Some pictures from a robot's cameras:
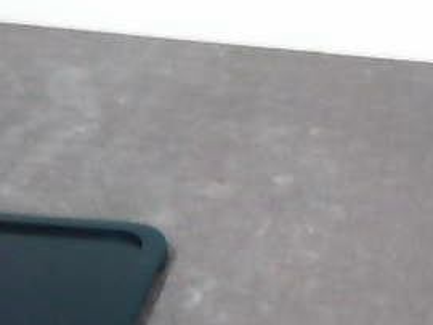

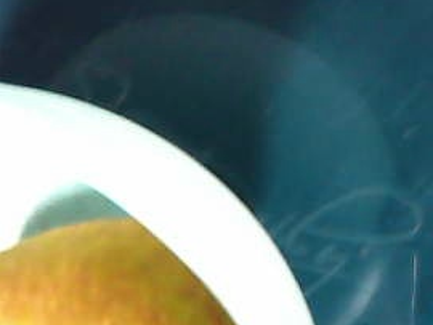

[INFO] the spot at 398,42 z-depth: 0.15 metres
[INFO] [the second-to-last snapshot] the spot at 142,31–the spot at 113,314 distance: 0.44 metres
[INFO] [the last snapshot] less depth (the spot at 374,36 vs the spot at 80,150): the spot at 80,150
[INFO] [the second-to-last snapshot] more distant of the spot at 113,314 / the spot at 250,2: the spot at 250,2
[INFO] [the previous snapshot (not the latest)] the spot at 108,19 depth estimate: 0.74 metres
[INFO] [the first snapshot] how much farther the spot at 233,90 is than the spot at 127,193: 0.16 metres
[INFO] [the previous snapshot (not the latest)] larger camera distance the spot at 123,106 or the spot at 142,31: the spot at 142,31
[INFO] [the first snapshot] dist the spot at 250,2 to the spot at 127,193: 0.31 metres
